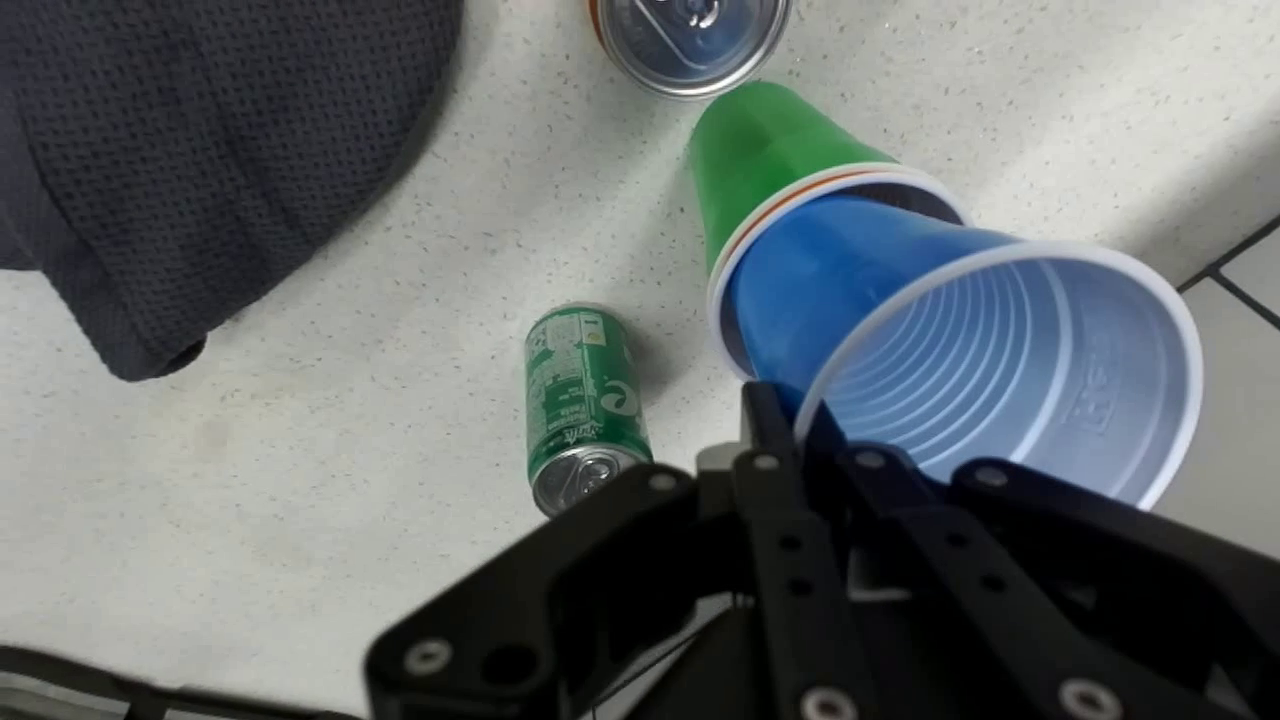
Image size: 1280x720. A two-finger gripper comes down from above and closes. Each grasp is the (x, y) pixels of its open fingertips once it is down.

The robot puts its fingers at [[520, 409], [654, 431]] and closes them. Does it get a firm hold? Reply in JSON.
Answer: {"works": true}

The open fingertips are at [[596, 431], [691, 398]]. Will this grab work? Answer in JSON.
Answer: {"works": false, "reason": "finger_hits_object"}

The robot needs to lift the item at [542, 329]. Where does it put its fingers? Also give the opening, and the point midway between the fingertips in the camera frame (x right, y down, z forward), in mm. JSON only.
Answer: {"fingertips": [[504, 469], [650, 379]], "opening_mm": 88, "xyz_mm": [-33, 31, 345]}

